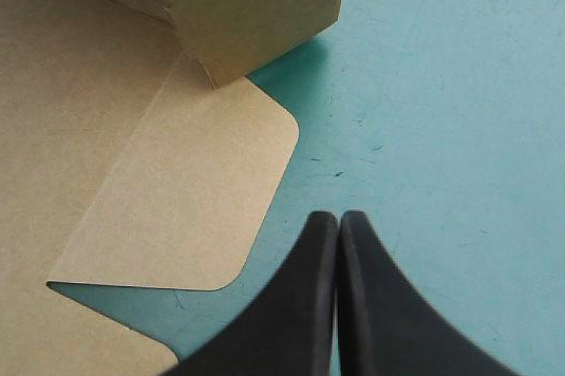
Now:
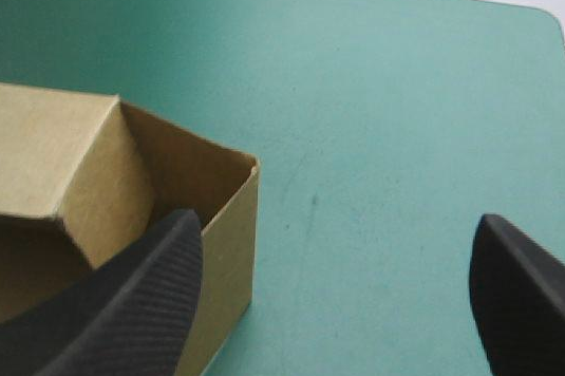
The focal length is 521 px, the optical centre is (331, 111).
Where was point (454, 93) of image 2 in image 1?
out of view
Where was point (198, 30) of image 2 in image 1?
out of view
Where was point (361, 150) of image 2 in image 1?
out of view
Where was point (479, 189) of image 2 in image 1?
out of view
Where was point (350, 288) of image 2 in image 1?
[467, 50]
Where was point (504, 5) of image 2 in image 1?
out of view
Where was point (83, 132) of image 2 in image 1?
out of view
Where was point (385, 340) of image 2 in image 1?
[496, 108]
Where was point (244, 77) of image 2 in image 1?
out of view
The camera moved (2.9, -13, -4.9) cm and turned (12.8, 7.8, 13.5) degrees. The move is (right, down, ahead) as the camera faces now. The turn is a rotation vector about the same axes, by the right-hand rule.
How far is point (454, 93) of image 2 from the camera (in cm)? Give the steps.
Match in image 1: out of view, so can't triangulate
Depth by eye ≈ 62.7 cm
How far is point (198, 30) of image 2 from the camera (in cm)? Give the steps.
Match in image 1: out of view, so can't triangulate
Depth by eye ≈ 63.8 cm
